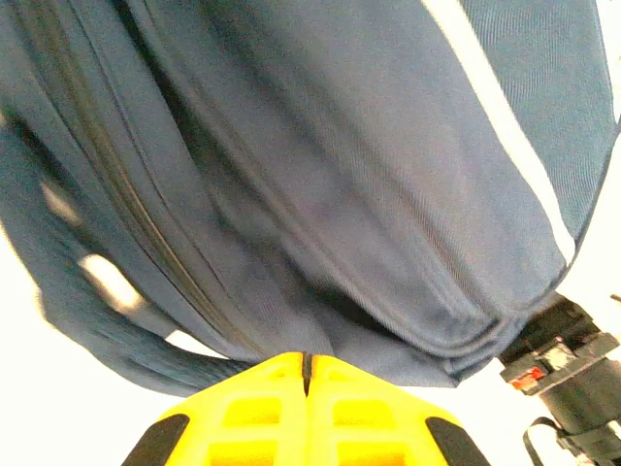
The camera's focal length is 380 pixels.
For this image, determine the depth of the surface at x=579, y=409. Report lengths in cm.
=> 23.9 cm
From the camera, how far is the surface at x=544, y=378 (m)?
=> 0.236 m
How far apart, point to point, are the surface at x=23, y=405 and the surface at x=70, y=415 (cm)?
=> 2.2 cm
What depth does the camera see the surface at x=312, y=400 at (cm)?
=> 6.9 cm
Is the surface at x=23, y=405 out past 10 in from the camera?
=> no
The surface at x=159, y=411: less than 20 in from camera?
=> yes
